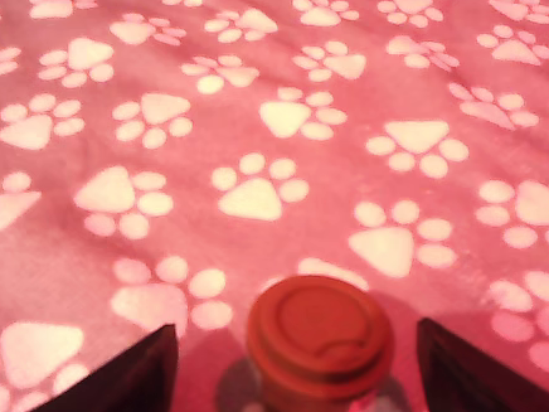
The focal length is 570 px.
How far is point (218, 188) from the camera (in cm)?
19.0
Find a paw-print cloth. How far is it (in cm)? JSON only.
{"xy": [409, 103], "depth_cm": 22.5}
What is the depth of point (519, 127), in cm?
21.6
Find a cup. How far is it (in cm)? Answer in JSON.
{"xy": [320, 340], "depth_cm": 11.3}
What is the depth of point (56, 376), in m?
0.14
